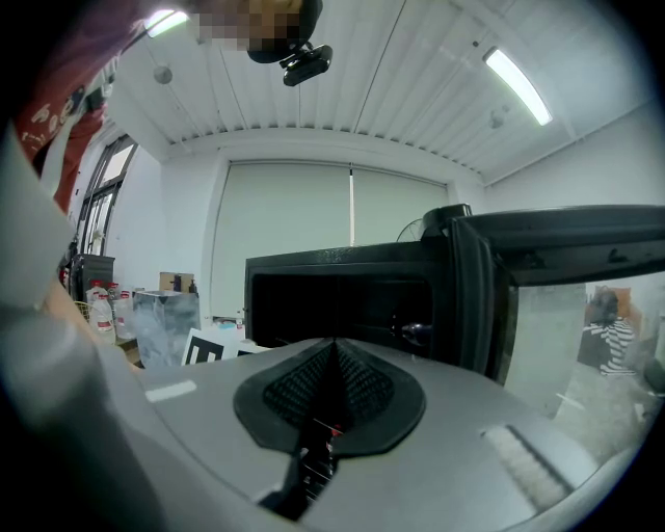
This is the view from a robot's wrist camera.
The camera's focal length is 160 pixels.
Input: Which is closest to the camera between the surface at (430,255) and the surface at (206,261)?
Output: surface at (430,255)
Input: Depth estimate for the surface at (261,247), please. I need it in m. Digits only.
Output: 1.76
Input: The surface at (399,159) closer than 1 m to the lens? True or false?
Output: False.
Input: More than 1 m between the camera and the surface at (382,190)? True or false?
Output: True.
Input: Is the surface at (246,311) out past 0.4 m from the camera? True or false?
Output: False.
